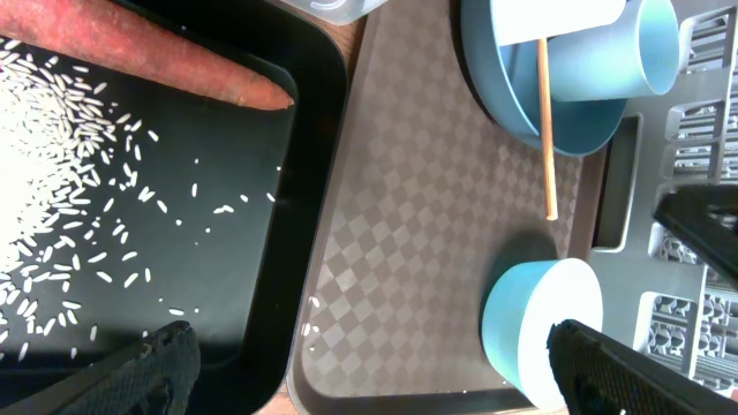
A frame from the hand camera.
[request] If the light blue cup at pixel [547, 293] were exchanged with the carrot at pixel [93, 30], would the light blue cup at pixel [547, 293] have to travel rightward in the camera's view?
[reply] No.
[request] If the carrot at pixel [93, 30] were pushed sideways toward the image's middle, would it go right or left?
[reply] Right.
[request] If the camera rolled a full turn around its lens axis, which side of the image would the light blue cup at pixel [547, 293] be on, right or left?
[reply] Right.
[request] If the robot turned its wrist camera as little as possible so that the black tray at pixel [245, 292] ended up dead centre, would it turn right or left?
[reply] Left.
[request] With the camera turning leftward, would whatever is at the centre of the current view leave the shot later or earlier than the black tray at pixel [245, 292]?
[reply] Earlier.
